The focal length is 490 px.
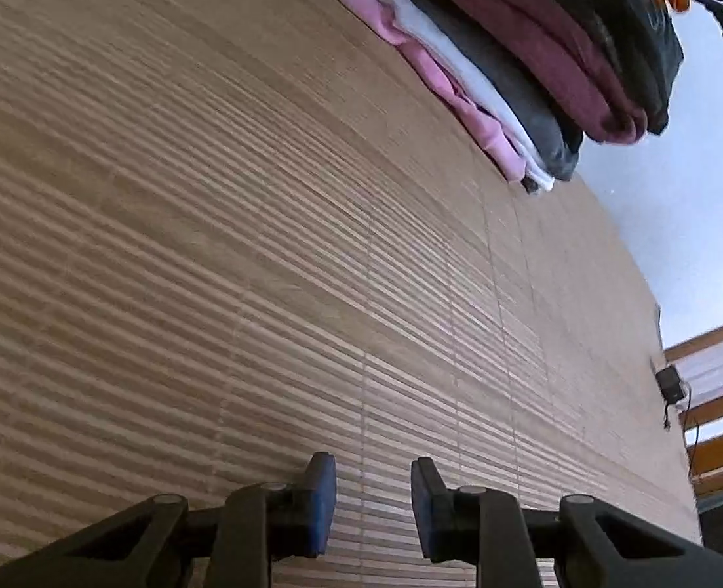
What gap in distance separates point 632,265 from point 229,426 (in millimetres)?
1002

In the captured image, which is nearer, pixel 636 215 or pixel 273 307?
pixel 273 307

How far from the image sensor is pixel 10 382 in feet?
0.34

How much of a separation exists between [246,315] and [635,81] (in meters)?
0.42

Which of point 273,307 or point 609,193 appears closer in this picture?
point 273,307

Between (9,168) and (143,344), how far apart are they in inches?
2.93

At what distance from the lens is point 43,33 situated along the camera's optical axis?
148 millimetres

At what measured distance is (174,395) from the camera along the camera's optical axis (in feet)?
0.46

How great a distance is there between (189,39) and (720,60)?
83.3 cm

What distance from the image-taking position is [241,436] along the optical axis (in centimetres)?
14.9

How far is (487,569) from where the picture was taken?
0.215 feet

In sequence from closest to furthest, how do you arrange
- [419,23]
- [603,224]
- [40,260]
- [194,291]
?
[40,260] < [194,291] < [419,23] < [603,224]

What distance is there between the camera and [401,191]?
29.5cm

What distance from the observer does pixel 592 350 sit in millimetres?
468

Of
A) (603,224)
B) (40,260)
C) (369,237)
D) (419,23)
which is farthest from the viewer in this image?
(603,224)

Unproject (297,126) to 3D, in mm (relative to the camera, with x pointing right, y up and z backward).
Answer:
(-34, 88, -246)

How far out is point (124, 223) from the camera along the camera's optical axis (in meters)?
0.15

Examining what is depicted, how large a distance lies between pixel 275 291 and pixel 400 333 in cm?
7.2

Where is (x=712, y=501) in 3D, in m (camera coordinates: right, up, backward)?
(2.481, -1.388, -2.560)

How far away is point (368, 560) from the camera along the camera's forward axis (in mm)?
162

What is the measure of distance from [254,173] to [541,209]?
0.41m

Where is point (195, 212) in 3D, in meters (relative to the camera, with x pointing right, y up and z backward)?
(-0.062, 0.031, -0.173)
